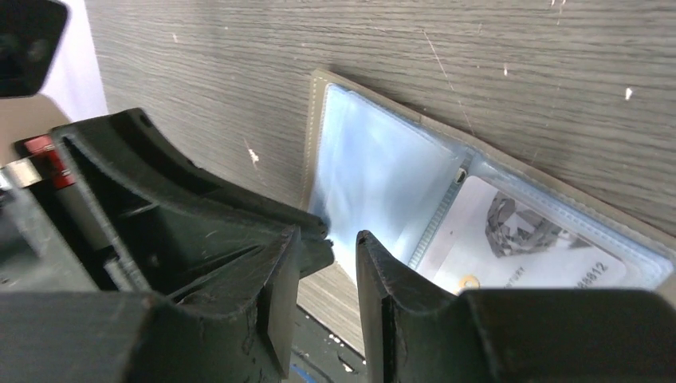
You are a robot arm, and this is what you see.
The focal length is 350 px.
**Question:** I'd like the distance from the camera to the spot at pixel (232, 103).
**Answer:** roughly 0.236 m

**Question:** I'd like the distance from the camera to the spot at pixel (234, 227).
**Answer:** roughly 0.152 m

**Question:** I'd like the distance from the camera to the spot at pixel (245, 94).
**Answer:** roughly 0.223 m

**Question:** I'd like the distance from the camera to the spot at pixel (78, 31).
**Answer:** roughly 0.427 m

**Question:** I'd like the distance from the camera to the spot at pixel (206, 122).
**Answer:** roughly 0.268 m

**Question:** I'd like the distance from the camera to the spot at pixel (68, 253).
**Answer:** roughly 0.127 m

